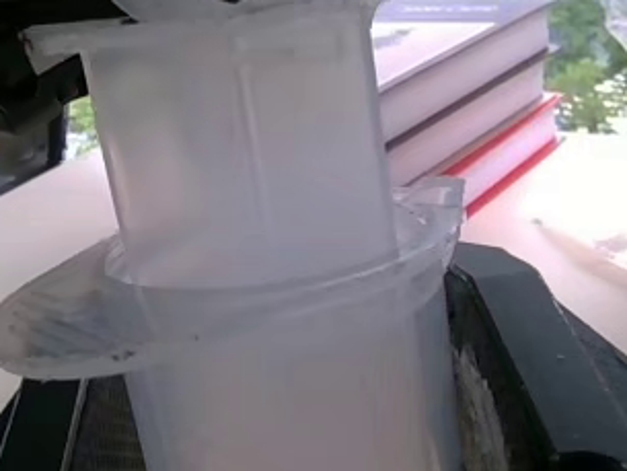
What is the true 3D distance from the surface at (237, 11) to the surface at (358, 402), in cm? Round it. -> 4 centimetres.
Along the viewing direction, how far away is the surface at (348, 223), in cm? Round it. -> 8 centimetres.
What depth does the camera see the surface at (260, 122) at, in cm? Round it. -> 8 centimetres.
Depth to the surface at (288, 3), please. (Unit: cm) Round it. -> 7 centimetres.
